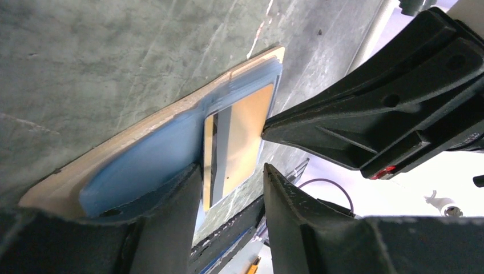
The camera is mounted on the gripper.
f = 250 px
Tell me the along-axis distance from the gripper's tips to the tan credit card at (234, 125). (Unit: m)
Looks like 0.017m.
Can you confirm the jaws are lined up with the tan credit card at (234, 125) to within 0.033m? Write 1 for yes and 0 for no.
1
